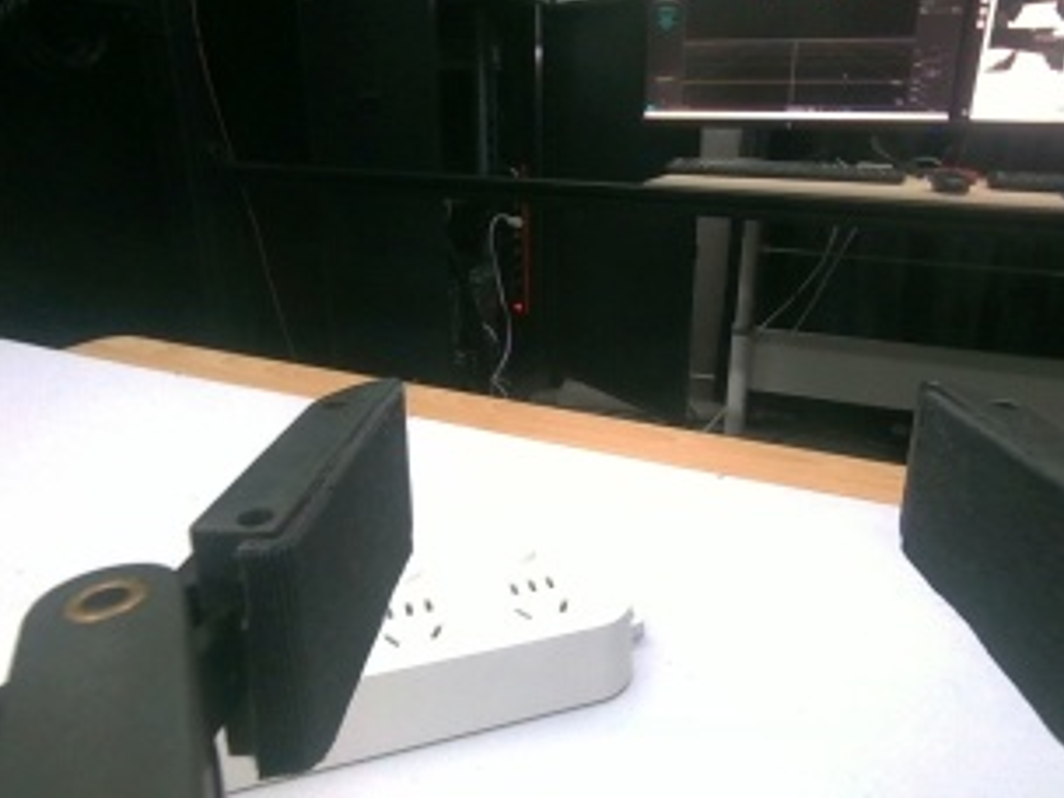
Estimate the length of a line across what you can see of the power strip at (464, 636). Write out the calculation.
True size ≈ 5.7 cm
Edge pixels: (446, 564), (487, 727)
Apparent size = sqrt((487 - 446)^2 + (727 - 564)^2) = 168 px
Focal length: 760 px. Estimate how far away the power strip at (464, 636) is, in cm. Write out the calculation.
Distance = focal length * true size / apparent size = 760 * 5.7 / 168 = 25.8 cm
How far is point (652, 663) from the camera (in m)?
0.279
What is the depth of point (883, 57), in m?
1.520
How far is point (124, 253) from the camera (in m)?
1.502
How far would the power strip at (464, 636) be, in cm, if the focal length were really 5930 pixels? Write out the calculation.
Distance = focal length * true size / apparent size = 5930 * 5.7 / 168 = 201.2 cm
